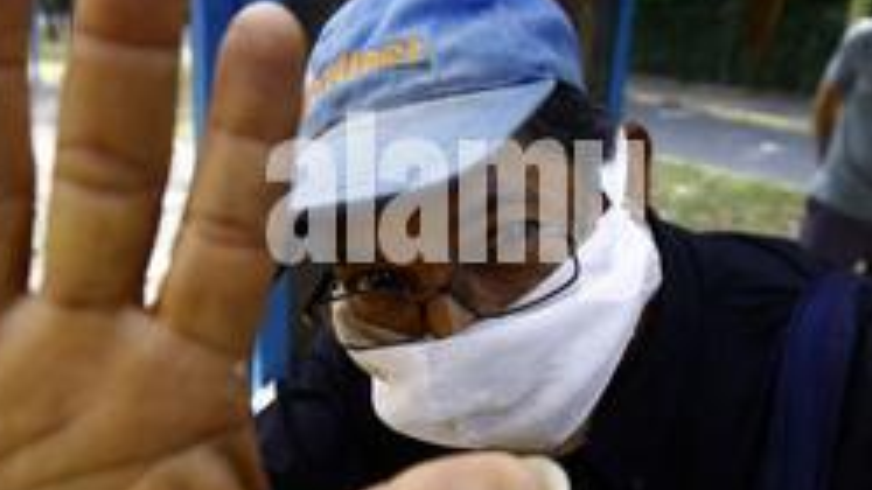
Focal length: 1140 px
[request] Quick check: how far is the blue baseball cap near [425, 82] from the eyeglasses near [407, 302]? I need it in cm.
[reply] 11.4
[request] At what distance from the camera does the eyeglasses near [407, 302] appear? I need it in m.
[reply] 0.594
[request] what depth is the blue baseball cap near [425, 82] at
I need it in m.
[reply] 0.587
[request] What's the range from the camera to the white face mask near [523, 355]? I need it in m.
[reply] 0.593
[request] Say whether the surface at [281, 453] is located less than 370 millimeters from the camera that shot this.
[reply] no
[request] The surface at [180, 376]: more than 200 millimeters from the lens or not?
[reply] yes
